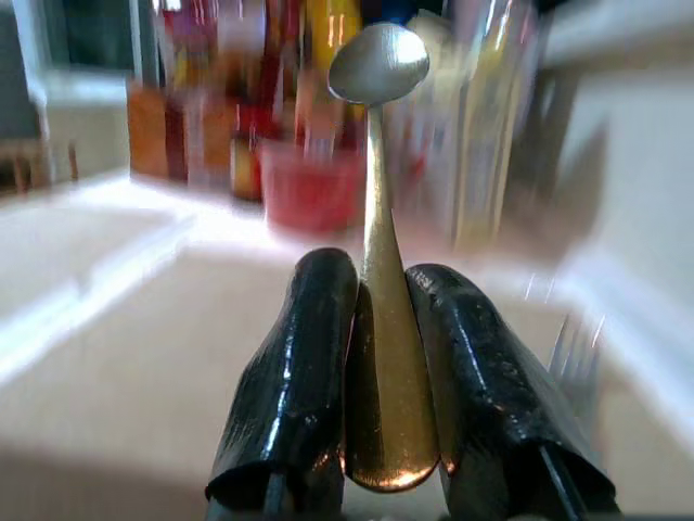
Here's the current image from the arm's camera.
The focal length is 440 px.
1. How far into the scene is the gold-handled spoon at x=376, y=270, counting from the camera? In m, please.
About 0.103 m.
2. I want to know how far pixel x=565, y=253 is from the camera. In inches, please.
About 17.0 in.
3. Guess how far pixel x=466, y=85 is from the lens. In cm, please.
About 41.8 cm.
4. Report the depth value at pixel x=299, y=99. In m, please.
About 0.446 m.
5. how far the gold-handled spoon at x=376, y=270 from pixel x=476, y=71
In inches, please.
About 14.9 in.
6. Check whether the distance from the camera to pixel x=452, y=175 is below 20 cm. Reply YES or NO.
NO.
